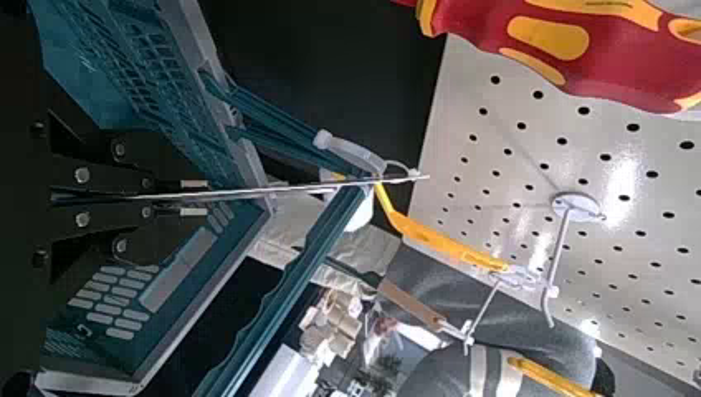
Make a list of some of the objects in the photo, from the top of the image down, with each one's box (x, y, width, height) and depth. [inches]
- red and yellow tool: [395, 0, 306, 114], 4.3 in
- teal plastic crate: [30, 0, 239, 395], 11.0 in
- yellow plastic handle tool: [375, 184, 134, 89], 11.1 in
- white metal hook: [541, 194, 64, 134], 11.3 in

